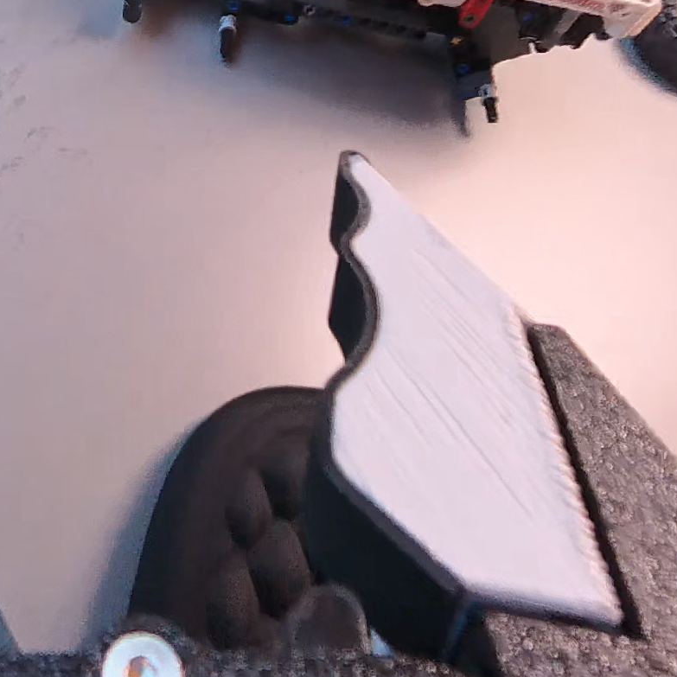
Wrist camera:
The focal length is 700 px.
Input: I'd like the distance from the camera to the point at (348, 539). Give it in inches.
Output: Somewhere near 3.1 inches.
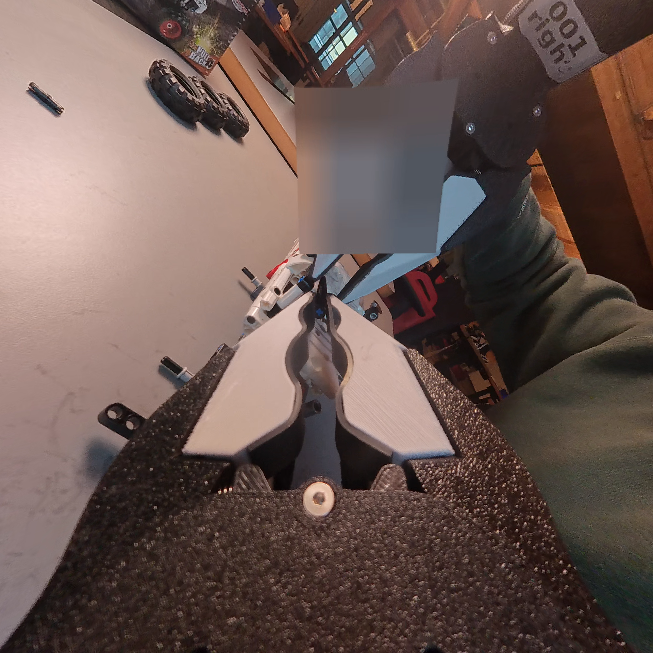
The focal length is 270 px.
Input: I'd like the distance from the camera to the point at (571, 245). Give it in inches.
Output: Somewhere near 186.5 inches.
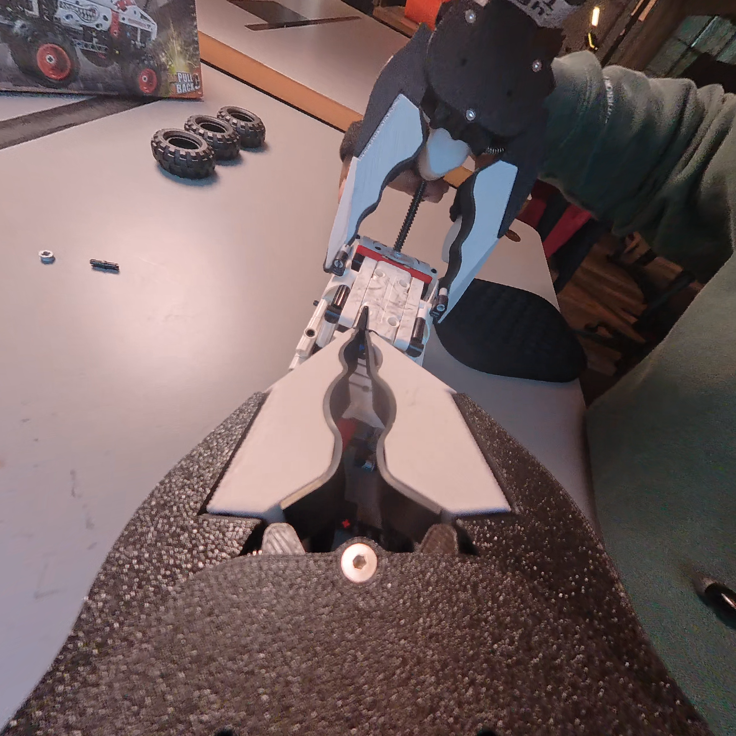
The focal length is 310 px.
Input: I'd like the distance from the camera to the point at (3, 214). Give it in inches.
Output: Somewhere near 8.8 inches.
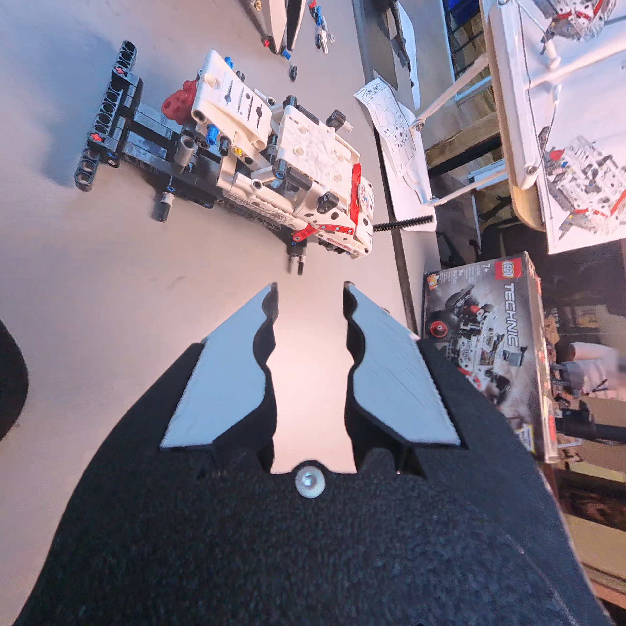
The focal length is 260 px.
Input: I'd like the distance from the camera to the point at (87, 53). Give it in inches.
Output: Somewhere near 6.3 inches.
